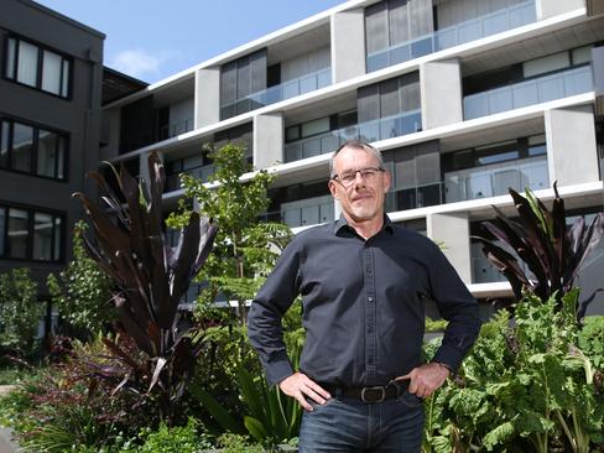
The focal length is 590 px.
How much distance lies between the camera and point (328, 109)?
2763 cm

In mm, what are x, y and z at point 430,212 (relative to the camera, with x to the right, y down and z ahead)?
(4810, -535, 22044)

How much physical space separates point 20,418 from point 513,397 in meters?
4.90

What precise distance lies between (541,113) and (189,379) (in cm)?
1819

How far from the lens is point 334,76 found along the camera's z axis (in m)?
25.9

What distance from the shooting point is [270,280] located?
258cm

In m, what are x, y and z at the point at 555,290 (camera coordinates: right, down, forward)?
(3.02, 0.76, 6.93)

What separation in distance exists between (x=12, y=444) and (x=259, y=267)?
3.82m

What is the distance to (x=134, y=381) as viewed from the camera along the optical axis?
5.57 meters

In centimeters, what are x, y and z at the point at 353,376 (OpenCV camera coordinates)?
(20, 58, 230)

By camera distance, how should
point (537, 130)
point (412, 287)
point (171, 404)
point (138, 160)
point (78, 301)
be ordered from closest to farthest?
point (412, 287)
point (171, 404)
point (78, 301)
point (537, 130)
point (138, 160)

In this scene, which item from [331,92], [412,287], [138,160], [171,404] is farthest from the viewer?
[138,160]

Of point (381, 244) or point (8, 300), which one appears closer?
point (381, 244)

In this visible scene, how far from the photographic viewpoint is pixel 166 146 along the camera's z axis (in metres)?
31.7

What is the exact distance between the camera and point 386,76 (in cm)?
2427

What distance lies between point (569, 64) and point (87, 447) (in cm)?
2160

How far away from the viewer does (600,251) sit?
60.7 ft

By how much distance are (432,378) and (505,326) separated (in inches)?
110

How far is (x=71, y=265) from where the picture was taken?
19.2m

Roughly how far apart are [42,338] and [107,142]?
15.6m

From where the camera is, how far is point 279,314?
8.54 ft

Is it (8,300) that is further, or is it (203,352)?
(8,300)

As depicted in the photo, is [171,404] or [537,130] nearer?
[171,404]
